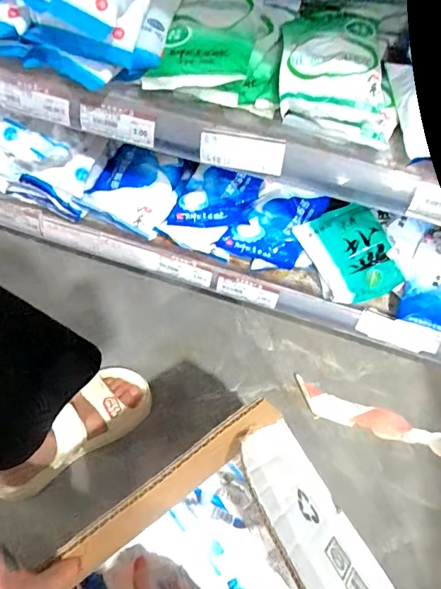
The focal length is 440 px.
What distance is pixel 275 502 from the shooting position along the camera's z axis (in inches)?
14.99

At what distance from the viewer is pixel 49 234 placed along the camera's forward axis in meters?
0.672

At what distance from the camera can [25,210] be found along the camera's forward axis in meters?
0.666

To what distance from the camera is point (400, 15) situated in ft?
1.814

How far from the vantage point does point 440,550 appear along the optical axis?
0.627 meters

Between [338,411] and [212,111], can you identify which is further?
[338,411]

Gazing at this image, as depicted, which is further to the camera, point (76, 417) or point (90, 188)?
point (90, 188)

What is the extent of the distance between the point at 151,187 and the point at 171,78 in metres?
0.209

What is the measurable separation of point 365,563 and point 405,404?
30.1 cm

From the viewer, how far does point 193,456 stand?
353 millimetres

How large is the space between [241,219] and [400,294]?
0.801 ft

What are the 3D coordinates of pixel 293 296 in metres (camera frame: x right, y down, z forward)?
(0.105, 0.004, 0.630)

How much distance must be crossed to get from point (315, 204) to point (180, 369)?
322 mm

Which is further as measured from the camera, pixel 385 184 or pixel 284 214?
pixel 284 214

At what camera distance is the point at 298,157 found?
1.572 ft

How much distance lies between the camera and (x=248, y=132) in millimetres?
478

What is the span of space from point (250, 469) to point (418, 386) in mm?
432

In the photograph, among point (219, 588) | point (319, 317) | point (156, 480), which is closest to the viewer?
point (156, 480)

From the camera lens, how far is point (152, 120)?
48.8cm

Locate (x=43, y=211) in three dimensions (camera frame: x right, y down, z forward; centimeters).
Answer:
(-26.6, -12.5, 65.8)

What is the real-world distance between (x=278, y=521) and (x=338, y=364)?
38.9cm

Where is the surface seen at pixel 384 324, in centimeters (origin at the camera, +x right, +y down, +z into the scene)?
(23.0, 4.2, 61.4)

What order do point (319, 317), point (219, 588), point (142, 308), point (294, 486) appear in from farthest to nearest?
point (142, 308) → point (319, 317) → point (219, 588) → point (294, 486)
